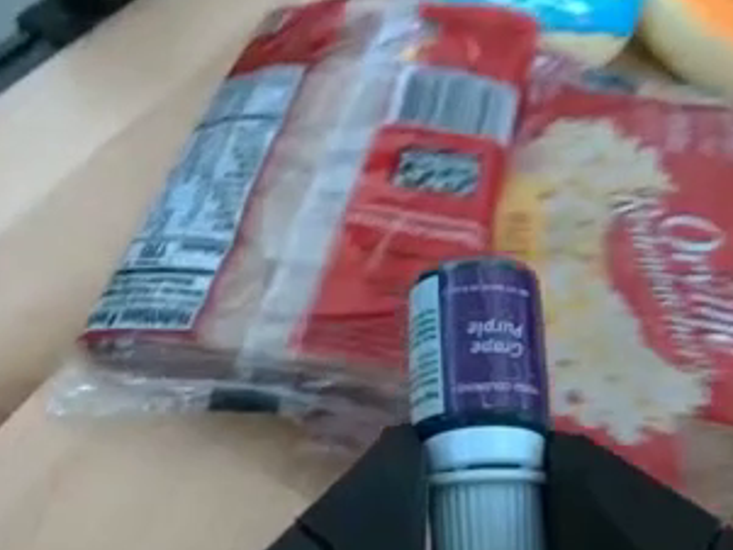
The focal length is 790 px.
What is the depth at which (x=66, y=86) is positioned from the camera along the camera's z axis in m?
0.280

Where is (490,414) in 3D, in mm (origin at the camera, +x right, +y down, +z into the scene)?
(15, 17, 94)

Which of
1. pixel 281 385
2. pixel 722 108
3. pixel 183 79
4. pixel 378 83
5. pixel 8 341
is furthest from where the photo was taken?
pixel 183 79

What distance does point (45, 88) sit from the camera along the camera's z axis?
0.279m

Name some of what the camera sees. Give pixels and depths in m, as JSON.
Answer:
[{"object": "red packages", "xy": [349, 198], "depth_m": 0.218}]

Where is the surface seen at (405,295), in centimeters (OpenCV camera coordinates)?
(1.0, 0.5, 19.8)

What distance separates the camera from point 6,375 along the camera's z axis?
0.213m

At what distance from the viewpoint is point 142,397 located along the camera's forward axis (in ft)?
0.673

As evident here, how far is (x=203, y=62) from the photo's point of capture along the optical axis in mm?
293

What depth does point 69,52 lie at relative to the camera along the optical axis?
0.952 ft

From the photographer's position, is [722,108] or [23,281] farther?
[722,108]

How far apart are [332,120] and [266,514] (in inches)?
4.51

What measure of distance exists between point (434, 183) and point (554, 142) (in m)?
0.048

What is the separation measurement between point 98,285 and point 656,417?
0.519 ft

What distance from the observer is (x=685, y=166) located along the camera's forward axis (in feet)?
0.802

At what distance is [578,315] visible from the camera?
20.5 cm

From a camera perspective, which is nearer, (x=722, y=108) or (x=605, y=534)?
(x=605, y=534)
